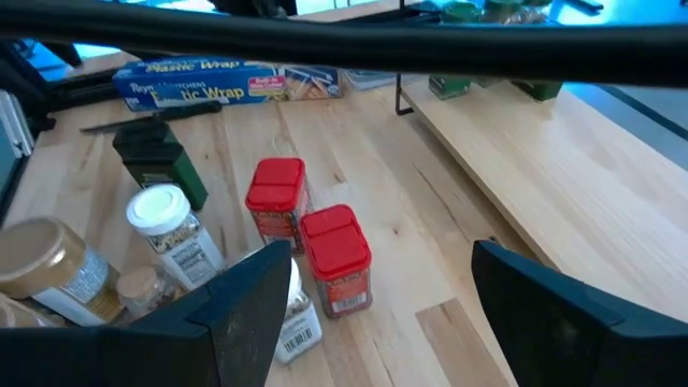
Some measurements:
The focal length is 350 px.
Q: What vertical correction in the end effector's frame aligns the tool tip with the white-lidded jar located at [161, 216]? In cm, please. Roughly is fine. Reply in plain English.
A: The gripper's vertical error to the white-lidded jar located at [161, 216], expressed in its own frame, is 5 cm down.
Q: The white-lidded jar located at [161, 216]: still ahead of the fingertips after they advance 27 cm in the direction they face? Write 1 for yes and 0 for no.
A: 0
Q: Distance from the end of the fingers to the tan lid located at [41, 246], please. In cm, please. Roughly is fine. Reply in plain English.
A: Right now, the tan lid located at [41, 246] is 27 cm from the gripper tips.
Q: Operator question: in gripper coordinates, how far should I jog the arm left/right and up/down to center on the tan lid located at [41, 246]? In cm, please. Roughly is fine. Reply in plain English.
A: The sideways and vertical offset from the gripper's axis to the tan lid located at [41, 246] is 23 cm left and 7 cm down.
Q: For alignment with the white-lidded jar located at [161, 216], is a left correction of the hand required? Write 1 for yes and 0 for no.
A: 1
